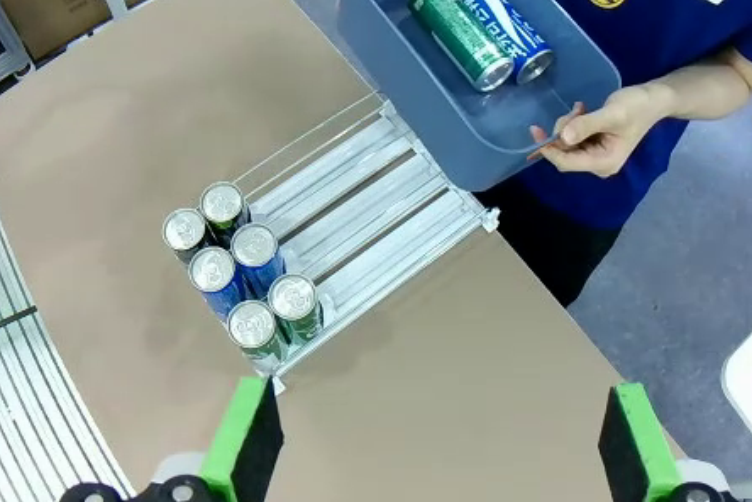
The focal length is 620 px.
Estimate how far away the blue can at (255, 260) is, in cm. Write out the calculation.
Physical span ≈ 4.9 cm
Edges: (238, 267), (278, 252)
Apparent span = √((278 - 238)² + (267 - 252)²) = 43 px
Depth = focal length · physical span / apparent span = 620 · 4.9 / 43 = 70.7 cm
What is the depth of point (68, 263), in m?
0.83
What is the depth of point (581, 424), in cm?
71.8
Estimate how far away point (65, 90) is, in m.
0.96
